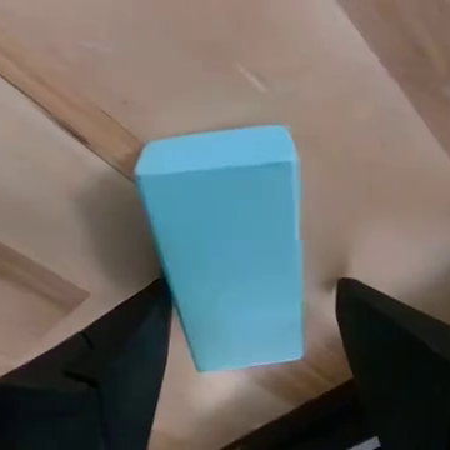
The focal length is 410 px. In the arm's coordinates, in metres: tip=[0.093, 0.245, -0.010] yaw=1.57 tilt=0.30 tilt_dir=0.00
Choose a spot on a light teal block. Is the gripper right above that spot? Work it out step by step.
Light teal block: pixel (228, 244)
Spot straight below the gripper: (260, 295)
Error right in the image ≈ -0.009 m
Error up in the image ≈ 0.026 m
Image right, in the arm's axes = (cos(yaw), sin(yaw)) = (cos(1.57), sin(1.57)) = (0.001, 1.000)
Image up, in the arm's axes = (-sin(yaw), cos(yaw)) = (-1.000, 0.001)
Move = error right × image right + error up × image up = -0.009 × (0.001, 1.000) + 0.026 × (-1.000, 0.001) = (-0.026, -0.009) m
Goal = tip + move = (0.093, 0.245) + (-0.026, -0.009) = (0.067, 0.236) m
Length of the move = √((-0.026)² + (-0.009)²) = 0.028 m
Lined up (within 0.02 m)? 0.028 ≥ 0.02, so no
